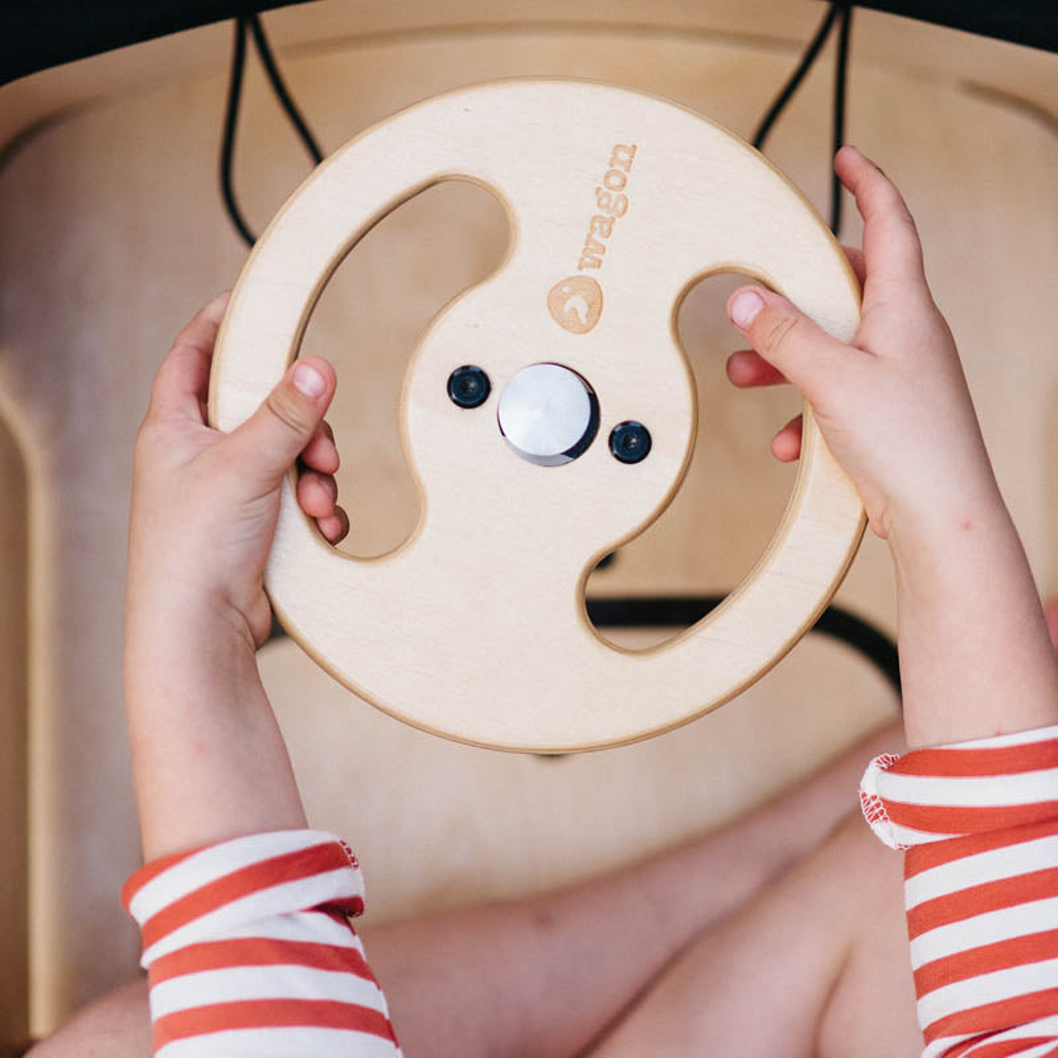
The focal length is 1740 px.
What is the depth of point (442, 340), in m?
0.498
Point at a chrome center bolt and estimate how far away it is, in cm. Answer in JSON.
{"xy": [548, 414], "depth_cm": 48.8}
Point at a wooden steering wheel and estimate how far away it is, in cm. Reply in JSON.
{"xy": [544, 413], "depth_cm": 48.8}
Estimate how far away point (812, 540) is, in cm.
49.2
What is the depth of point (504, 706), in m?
0.489
